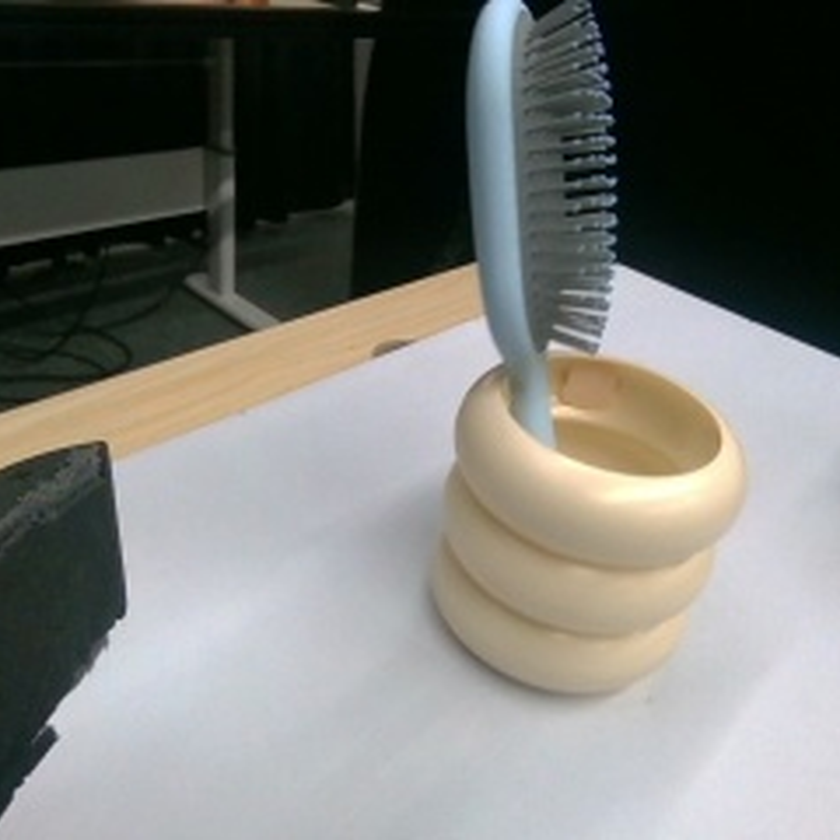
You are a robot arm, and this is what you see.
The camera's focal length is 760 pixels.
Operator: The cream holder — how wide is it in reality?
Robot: Looks like 9.6 cm.
